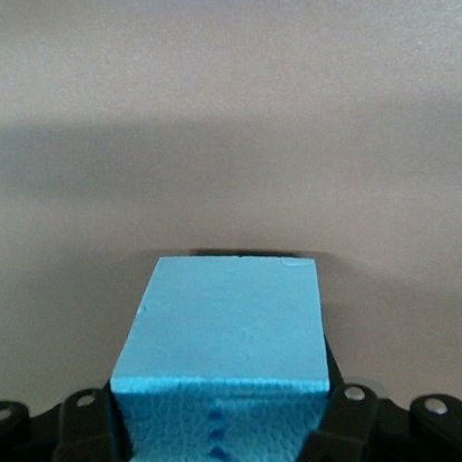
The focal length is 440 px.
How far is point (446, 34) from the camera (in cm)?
15.2
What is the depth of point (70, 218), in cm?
18.8
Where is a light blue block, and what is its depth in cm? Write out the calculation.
Pixel: (219, 378)
Edge pixels: (119, 359), (326, 359)
Size in pixels = 326 - 119 = 207 px
Real size ~ 5.6 cm
Depth = focal length * real size / size in pixels = 440 * 5.6 / 207 = 11.9 cm
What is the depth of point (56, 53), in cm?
17.0
